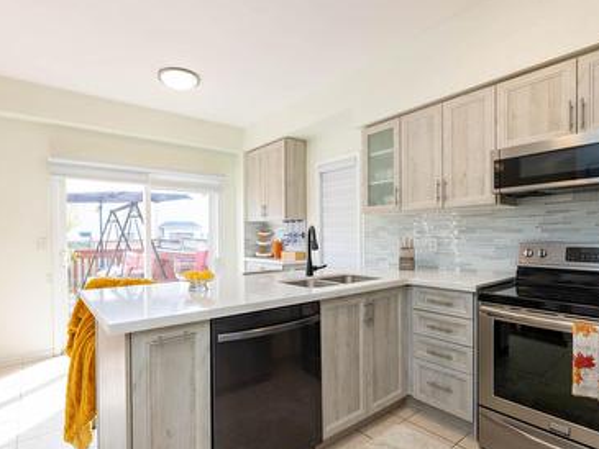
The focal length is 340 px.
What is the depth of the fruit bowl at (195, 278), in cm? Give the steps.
Edges: (181, 277), (214, 274)
True size ~ 17.8 cm
Apparent size = sqrt((214 - 181)**2 + (277 - 274)**2) = 33 px
Depth = focal length * true size / apparent size = 340 * 17.8 / 33 = 183.4 cm
